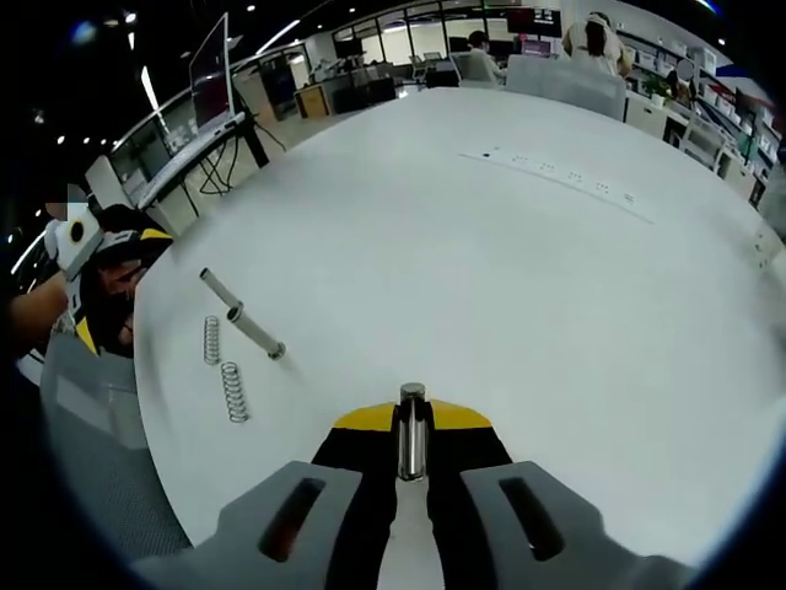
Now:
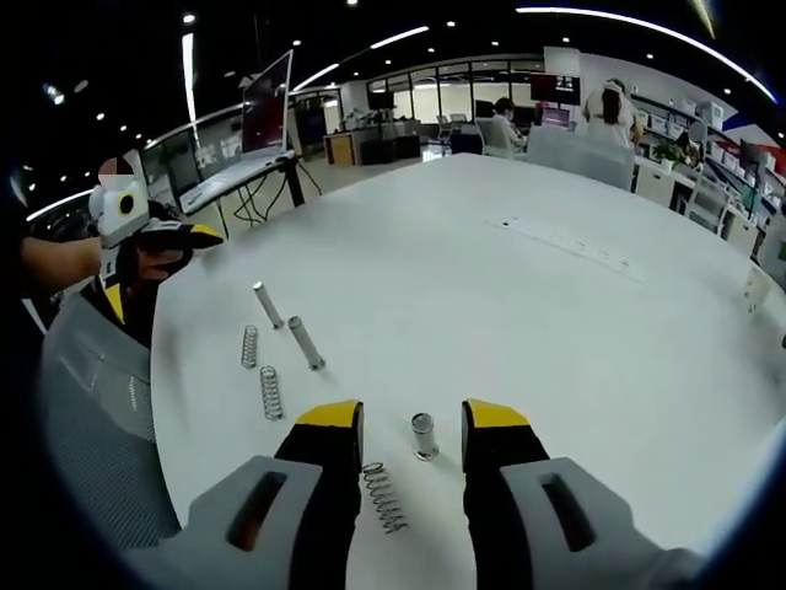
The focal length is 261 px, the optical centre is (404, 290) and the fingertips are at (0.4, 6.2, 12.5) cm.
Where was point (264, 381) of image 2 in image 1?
[227, 378]
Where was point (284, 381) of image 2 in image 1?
[245, 377]
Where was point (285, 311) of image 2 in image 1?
[245, 292]
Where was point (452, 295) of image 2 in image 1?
[428, 246]
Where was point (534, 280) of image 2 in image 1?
[527, 220]
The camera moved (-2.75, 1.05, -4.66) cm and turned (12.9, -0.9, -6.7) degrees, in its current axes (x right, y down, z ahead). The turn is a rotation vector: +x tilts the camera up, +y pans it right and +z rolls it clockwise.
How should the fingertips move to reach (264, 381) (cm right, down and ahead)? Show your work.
Same point in image 1: (227, 378)
Lens distortion: too large to triangulate
Estimated depth ≈ 20.5 cm
Right of the camera ≈ -12.8 cm
Down from the camera ≈ 8.4 cm
From the fingertips = (right, down, depth) − fingertips = (-12.8, 8.4, 20.5) − (0.4, 6.2, 12.5) = (-13.2, 2.2, 8.0) cm
Between the fingers? no
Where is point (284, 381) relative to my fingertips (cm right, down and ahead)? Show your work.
Same point in image 1: (245, 377)
Lens distortion: too large to triangulate
Estimated depth ≈ 21.1 cm
Right of the camera ≈ -11.0 cm
Down from the camera ≈ 8.4 cm
From the fingertips = (right, down, depth) − fingertips = (-11.0, 8.4, 21.1) − (0.4, 6.2, 12.5) = (-11.4, 2.2, 8.6) cm
Between the fingers? no
